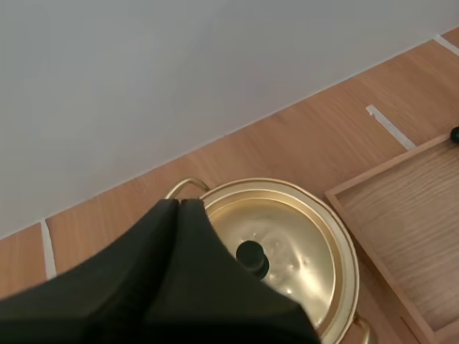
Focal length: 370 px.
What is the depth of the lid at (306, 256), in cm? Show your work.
Actual size: about 15.0 cm
Opposite edges: (232, 182), (355, 305)
Size in pixels = sqrt((355 - 232)^2 + (305 - 182)^2) = 174 px
Distance = focal length * actual size / size in pixels = 370 * 15.0 / 174 = 31.9 cm
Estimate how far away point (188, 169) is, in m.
0.48
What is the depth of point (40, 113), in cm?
36.8
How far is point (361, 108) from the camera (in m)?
0.49
